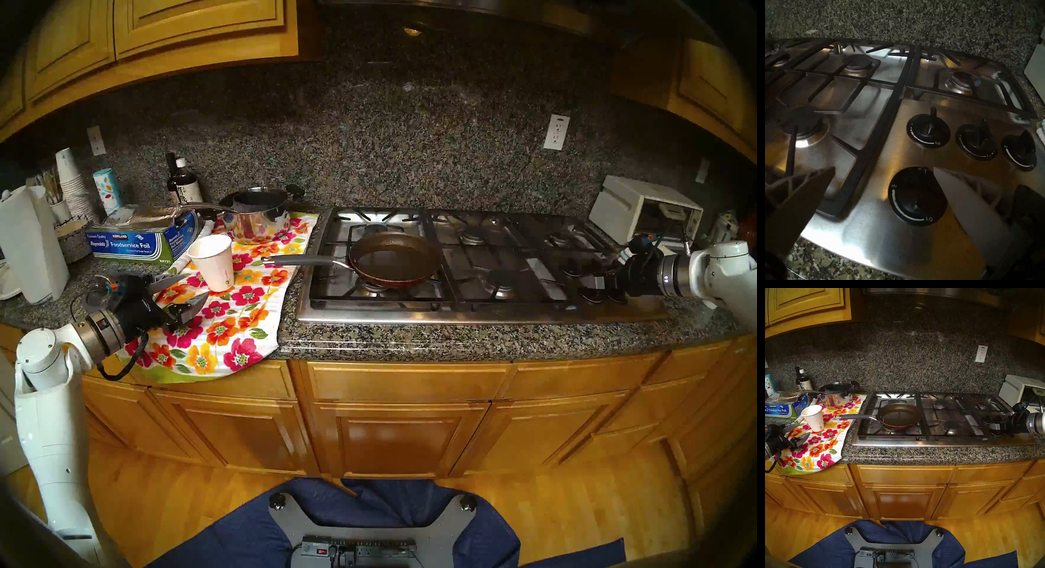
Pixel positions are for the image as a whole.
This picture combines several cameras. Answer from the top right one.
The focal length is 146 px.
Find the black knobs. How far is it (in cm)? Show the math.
Position in the image: (917, 198)
Opposite edges: (902, 169), (930, 225)
Size in pixels = √((930 - 902)² + (225 - 169)²) = 63 px
True size ≈ 6.8 cm
Distance = focal length · true size / size in pixels = 146 · 6.8 / 63 = 15.8 cm
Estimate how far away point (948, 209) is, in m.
0.152
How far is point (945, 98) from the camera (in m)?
0.267
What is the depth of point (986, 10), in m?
0.330
